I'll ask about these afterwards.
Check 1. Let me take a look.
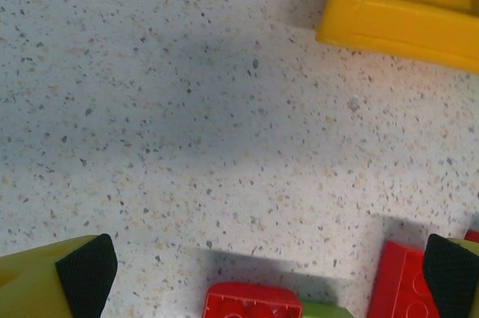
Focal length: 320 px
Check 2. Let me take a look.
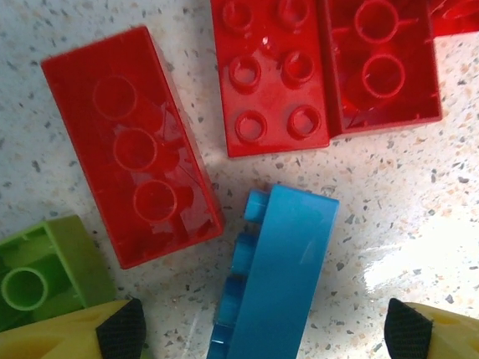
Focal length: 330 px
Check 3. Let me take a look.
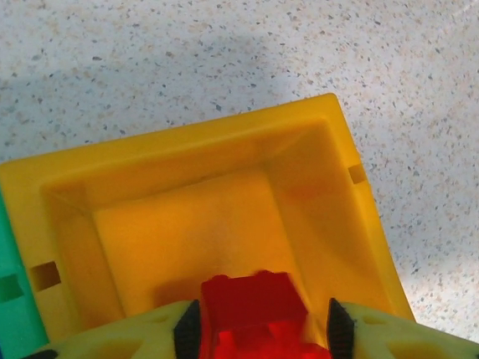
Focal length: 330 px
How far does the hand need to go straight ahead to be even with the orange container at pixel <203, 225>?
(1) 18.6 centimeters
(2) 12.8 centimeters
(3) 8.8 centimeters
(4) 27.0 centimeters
(3) 8.8 centimeters
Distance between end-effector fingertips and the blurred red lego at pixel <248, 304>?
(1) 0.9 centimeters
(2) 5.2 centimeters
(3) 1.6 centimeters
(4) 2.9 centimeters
(4) 2.9 centimeters
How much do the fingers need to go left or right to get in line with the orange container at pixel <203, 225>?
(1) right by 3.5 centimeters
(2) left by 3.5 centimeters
(2) left by 3.5 centimeters
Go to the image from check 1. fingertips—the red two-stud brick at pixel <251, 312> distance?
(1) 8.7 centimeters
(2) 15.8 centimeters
(1) 8.7 centimeters
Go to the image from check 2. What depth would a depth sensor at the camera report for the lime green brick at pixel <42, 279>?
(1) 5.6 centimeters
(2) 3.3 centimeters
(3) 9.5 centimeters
(3) 9.5 centimeters
